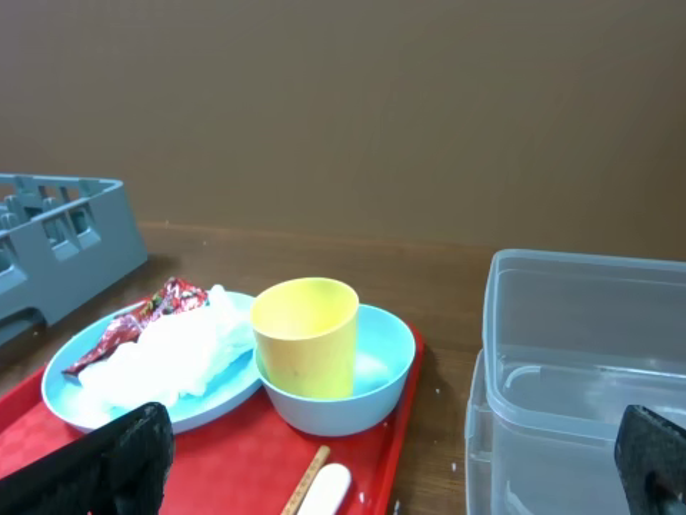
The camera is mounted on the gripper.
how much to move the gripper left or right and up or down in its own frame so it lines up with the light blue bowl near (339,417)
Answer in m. left by 0.038 m, down by 0.155 m
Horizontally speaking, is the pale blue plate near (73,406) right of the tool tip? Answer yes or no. no
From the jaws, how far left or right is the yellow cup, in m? left by 0.069 m
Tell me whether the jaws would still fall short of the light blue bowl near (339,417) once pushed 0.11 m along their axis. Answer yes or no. yes
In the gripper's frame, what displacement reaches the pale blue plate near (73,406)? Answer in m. left by 0.241 m, down by 0.174 m, forward by 0.192 m
